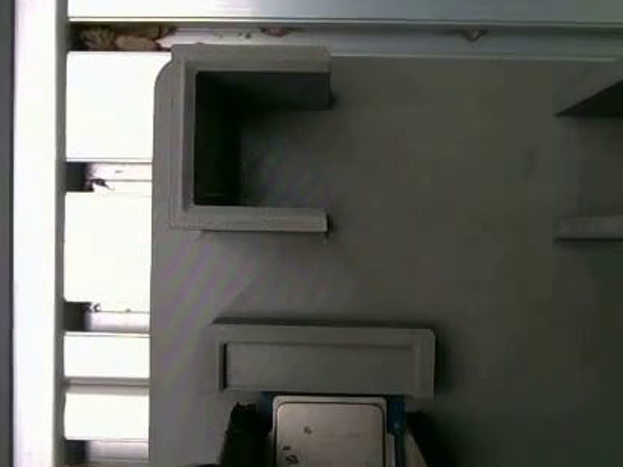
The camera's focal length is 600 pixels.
Prompt: In the actual world, the grey tray at [537, 355] is how far from the cpu at [332, 466], in centimeters? Reply in plain English.
Response: Straight-line distance, the grey tray at [537, 355] to the cpu at [332, 466]: 6.2 cm.

Prompt: At what distance from the camera does the cpu at [332, 466] appear, in centimeters? Use a full sentence.
Response: Measured from the camera, the cpu at [332, 466] is 15.3 cm away.

Prompt: Work out how far pixel [79, 152] is from pixel [50, 263]. Measure in centimeters. Tell me briefly.
Response: The distance separating pixel [79, 152] and pixel [50, 263] is roughly 3.3 cm.

Prompt: What is the distance between the camera and pixel [340, 29], in centimeters? Tell me briefly.
Response: The camera depth at pixel [340, 29] is 17.2 cm.

Prompt: Estimate the true distance between pixel [109, 407] and pixel [467, 314]. Measure in centimeters. Use a full sentence.
Response: The direct distance between pixel [109, 407] and pixel [467, 314] works out to 10.5 cm.

Prompt: Determine whether the grey tray at [537, 355] is positioned at a distance of less than 10 cm from the camera.
Response: No

Prompt: From where this photo was taken, how far away is pixel [467, 314], in centimeters? Tell me briefly.
Response: Pixel [467, 314] has a depth from the camera of 16.2 cm.

Prompt: How far away from the viewer does pixel [50, 263] sit, in centimeters? Tell me briefly.
Response: The camera is separated from pixel [50, 263] by 17.1 cm.

